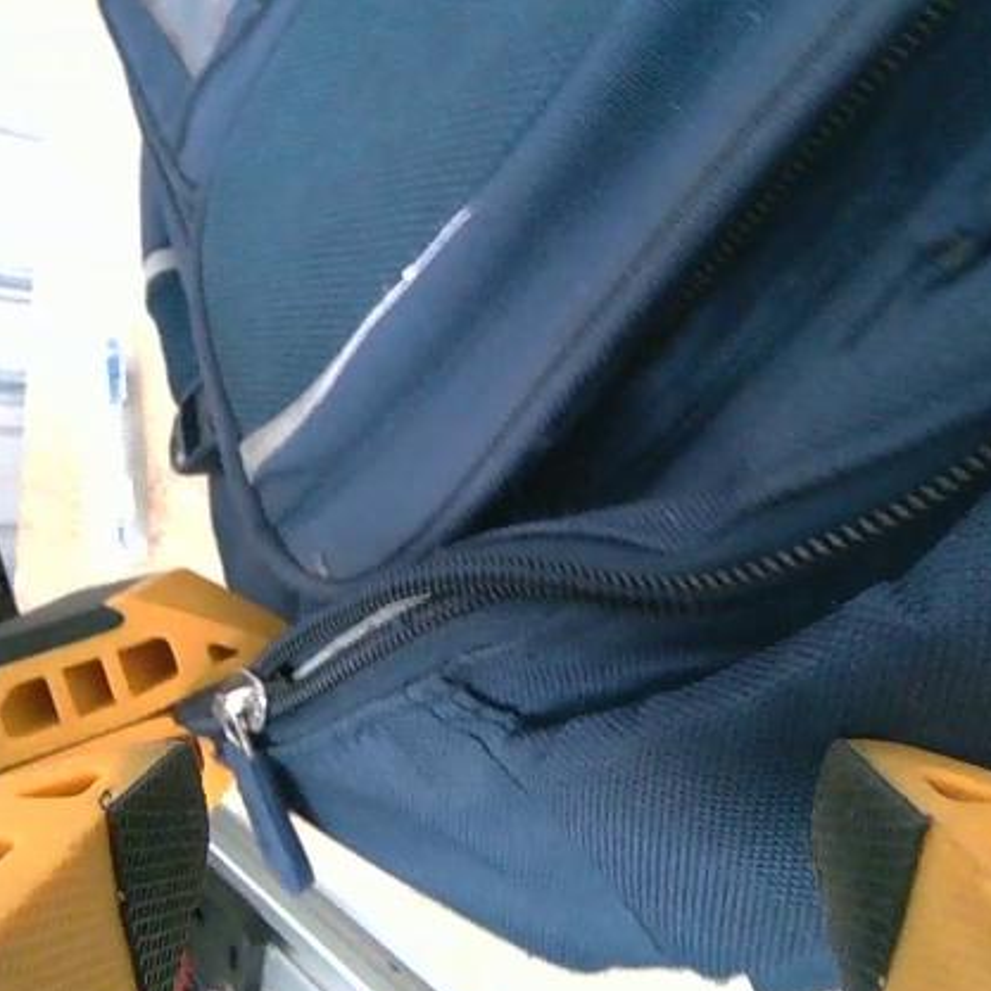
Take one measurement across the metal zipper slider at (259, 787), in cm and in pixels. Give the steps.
Real span ≈ 3.5 cm
Opposite edges: (232, 679), (284, 884)
Span in pixels = √((284 − 232)² + (884 − 679)²) = 211 px
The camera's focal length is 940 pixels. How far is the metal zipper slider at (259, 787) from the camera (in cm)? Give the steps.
Distance from the camera = focal length × real span ÷ span in pixels = 940 × 3.5 ÷ 211 = 15.6 cm
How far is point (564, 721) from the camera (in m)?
0.117
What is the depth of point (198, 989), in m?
0.417
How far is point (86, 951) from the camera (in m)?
0.071
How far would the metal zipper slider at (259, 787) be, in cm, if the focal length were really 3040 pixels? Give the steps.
Distance from the camera = focal length × real span ÷ span in pixels = 3040 × 3.5 ÷ 211 = 50.4 cm
